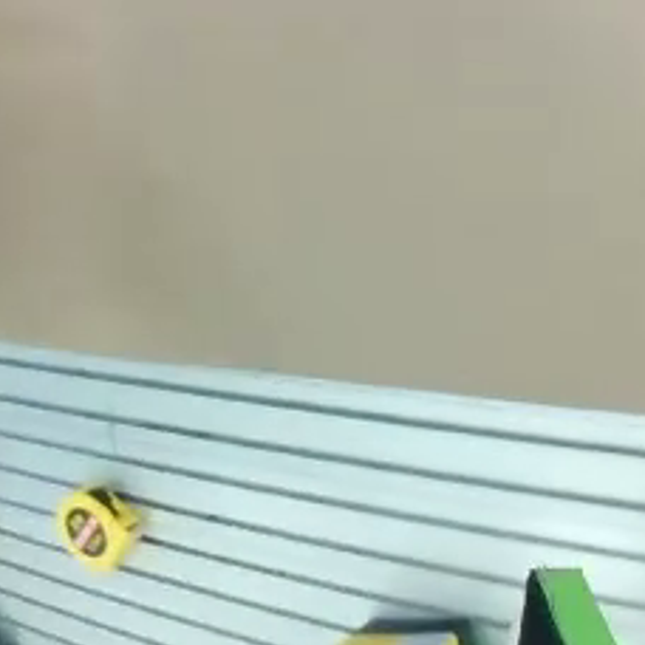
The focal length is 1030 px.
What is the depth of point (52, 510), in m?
0.77
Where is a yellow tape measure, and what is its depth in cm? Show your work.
Position in the image: (97, 521)
Opposite edges: (63, 501), (129, 550)
Apparent size = √((129 - 63)² + (550 - 501)²) = 82 px
Physical size ≈ 6.0 cm
Distance = focal length × physical size / apparent size = 1030 × 6.0 / 82 = 75.4 cm
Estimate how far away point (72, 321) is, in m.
0.50
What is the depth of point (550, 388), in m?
0.37
